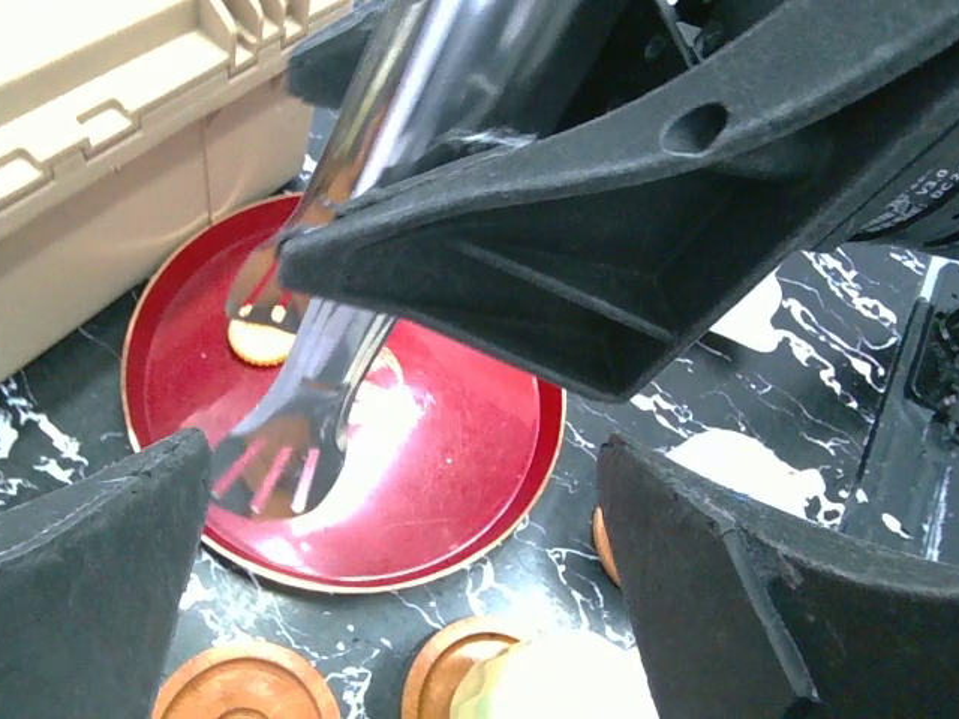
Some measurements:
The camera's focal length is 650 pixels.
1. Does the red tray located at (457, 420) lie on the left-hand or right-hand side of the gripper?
Right
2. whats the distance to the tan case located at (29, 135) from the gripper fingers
24.1 centimetres
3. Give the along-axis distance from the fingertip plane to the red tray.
18.5 centimetres
